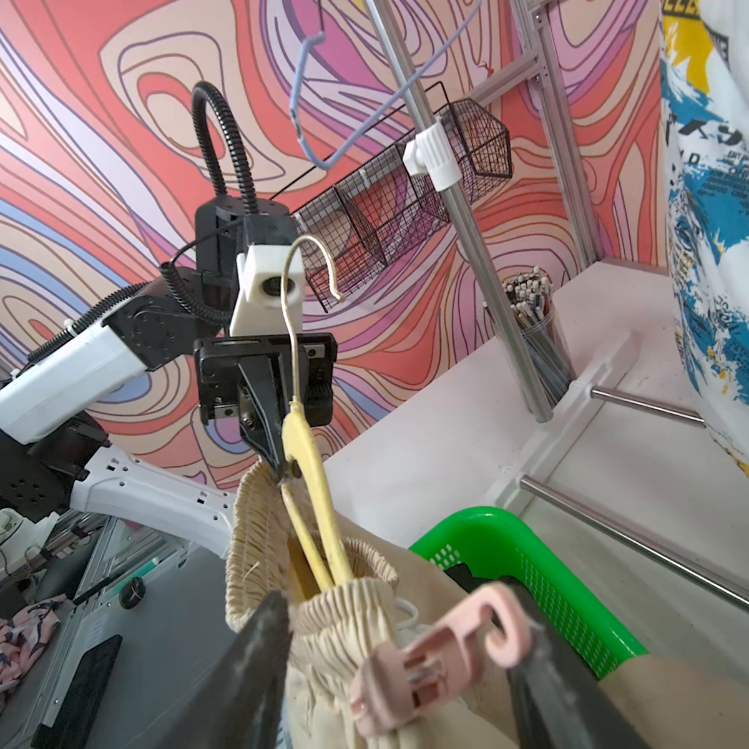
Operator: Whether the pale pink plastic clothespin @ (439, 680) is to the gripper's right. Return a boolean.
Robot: True
